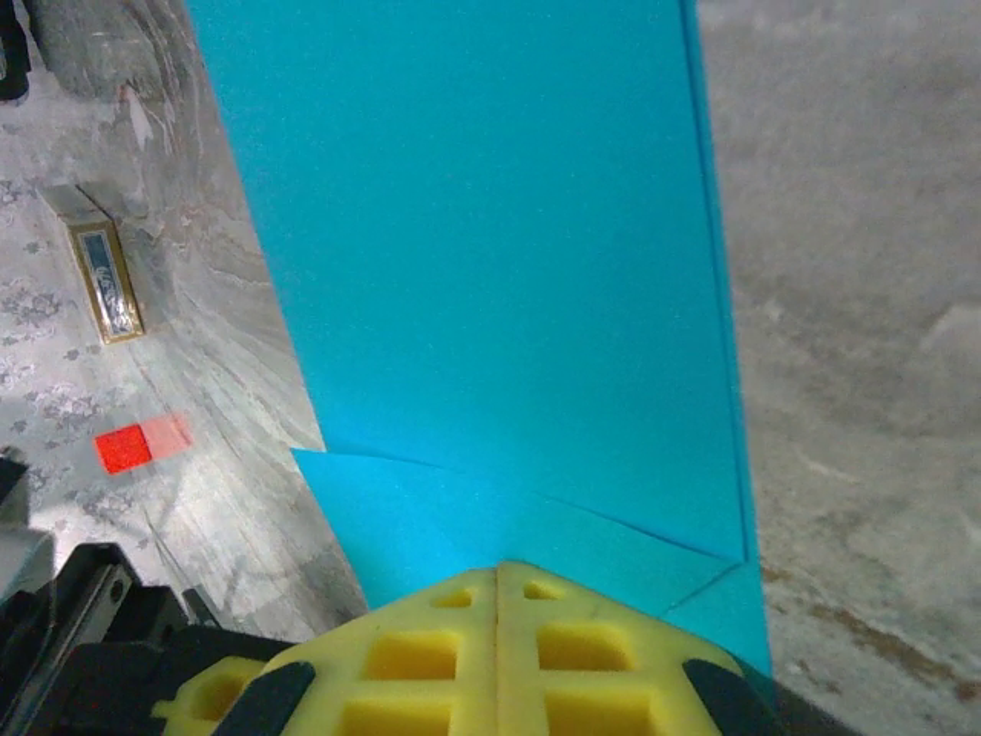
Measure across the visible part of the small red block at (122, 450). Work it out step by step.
True size ≈ 3.0 cm
Endpoints: (116, 431), (129, 469)
Size in pixels = √((129 − 116)² + (469 − 431)²) = 40 px
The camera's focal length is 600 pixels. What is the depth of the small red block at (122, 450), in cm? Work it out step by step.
Depth = focal length × true size / size in pixels = 600 × 3.0 / 40 = 45.0 cm
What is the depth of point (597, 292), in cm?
6.5
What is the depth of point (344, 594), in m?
0.170
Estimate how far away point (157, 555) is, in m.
0.705
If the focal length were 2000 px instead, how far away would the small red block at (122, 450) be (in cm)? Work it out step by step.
Depth = focal length × true size / size in pixels = 2000 × 3.0 / 40 = 150.0 cm
